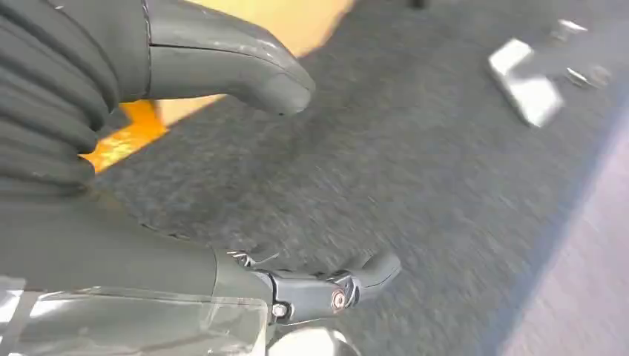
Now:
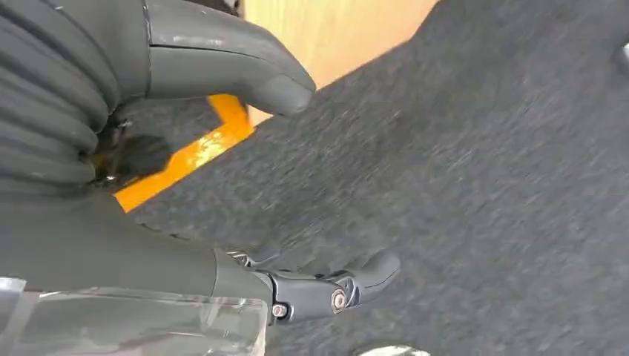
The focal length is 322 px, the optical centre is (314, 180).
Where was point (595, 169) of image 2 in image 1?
[476, 163]
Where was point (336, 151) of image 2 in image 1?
[252, 150]
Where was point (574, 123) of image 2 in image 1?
[459, 125]
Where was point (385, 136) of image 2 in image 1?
[299, 136]
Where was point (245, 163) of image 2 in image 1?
[158, 163]
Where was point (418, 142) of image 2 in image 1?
[330, 141]
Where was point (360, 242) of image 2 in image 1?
[278, 236]
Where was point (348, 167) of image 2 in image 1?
[265, 166]
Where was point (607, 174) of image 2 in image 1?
[484, 168]
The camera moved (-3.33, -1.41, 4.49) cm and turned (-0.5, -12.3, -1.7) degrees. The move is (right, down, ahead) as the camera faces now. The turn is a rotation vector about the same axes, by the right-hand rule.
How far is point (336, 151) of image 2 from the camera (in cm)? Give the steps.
In image 1: (252, 150)
Lens distortion: small
Without the rotation = (252, 150) rotated by (0.5, 12.3, 1.7) degrees = (323, 147)
Parallax in x = 323 − 336 = -13 px
Pixels from centre = 323 − 314 = 9 px
Depth = (focal length × move right − pixels from centre × move ahead) / parallax = (322 × (-3.33) − 9 × 4.49) / (-13) = (-1072.26 − 40.41) / (-13) = -1112.67 / (-13) = 85.6 cm
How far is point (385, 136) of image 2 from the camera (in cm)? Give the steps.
In image 1: (299, 136)
Lens distortion: small
Without the rotation = (299, 136) rotated by (0.5, 12.3, 1.7) degrees = (370, 133)
Parallax in x = 370 − 385 = -15 px
Pixels from centre = 370 − 314 = 56 px
Depth = (focal length × move right − pixels from centre × move ahead) / parallax = (322 × (-3.33) − 56 × 4.49) / (-15) = (-1072.26 − 251.44) / (-15) = -1323.7 / (-15) = 88.2 cm
